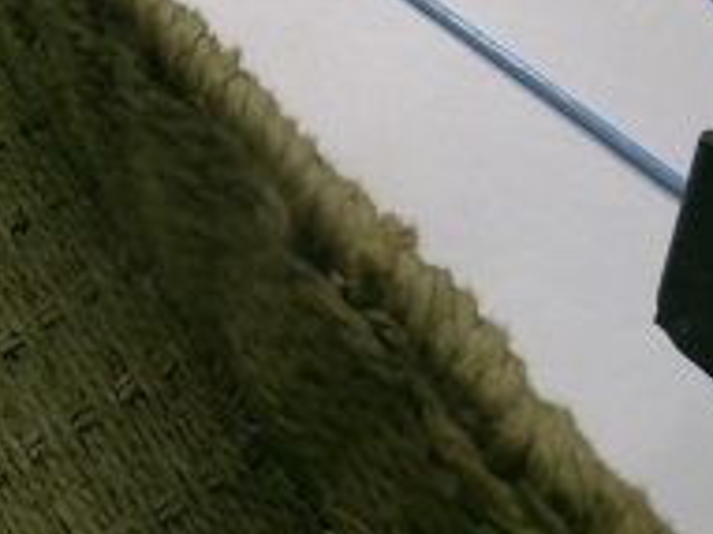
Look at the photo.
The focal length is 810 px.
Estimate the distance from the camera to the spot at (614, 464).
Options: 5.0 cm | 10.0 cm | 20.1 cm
20.1 cm

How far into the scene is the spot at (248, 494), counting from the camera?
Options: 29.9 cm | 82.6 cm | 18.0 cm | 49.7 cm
18.0 cm

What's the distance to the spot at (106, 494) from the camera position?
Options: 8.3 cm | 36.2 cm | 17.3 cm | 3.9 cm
17.3 cm

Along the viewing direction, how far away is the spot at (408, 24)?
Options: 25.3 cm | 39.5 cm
25.3 cm

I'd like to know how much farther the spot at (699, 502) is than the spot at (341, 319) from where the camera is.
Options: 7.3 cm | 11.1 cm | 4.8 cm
11.1 cm

